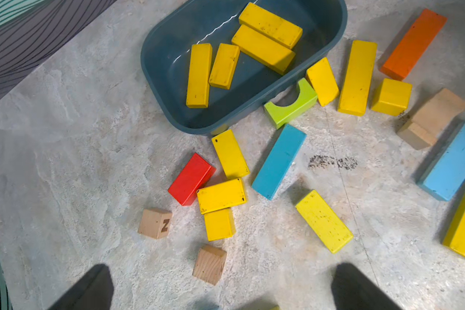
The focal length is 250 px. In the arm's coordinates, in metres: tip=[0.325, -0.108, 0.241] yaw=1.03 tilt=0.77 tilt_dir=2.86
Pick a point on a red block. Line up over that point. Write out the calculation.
Red block: pixel (190, 178)
Spot straight below the gripper: (268, 222)
Error right in the picture ≈ -0.091 m
Error up in the picture ≈ 0.051 m
Picture right, in the arm's axes = (cos(yaw), sin(yaw)) = (cos(1.03), sin(1.03)) = (0.515, 0.857)
Picture up, in the arm's axes = (-sin(yaw), cos(yaw)) = (-0.857, 0.515)
Move = error right · picture right + error up · picture up = -0.091 · (0.515, 0.857) + 0.051 · (-0.857, 0.515) = (-0.091, -0.052) m
New position = tip + move = (0.325, -0.108) + (-0.091, -0.052) = (0.234, -0.160) m
Length of the move = √((-0.091)² + (-0.052)²) = 0.105 m
Already lined up (within 0.02 m)? 0.105 ≥ 0.02, so no
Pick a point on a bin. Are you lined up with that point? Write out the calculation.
Bin: pixel (216, 3)
Spot straight below the gripper: (268, 222)
Error right in the picture ≈ -0.054 m
Error up in the picture ≈ 0.278 m
Picture right, in the arm's axes = (cos(yaw), sin(yaw)) = (cos(1.03), sin(1.03)) = (0.515, 0.857)
Picture up, in the arm's axes = (-sin(yaw), cos(yaw)) = (-0.857, 0.515)
Move = error right · picture right + error up · picture up = -0.054 · (0.515, 0.857) + 0.278 · (-0.857, 0.515) = (-0.266, 0.097) m
New position = tip + move = (0.325, -0.108) + (-0.266, 0.097) = (0.059, -0.011) m
Length of the move = √((-0.266)² + 0.097²) = 0.283 m
Lined up (within 0.02 m)? 0.283 ≥ 0.02, so no
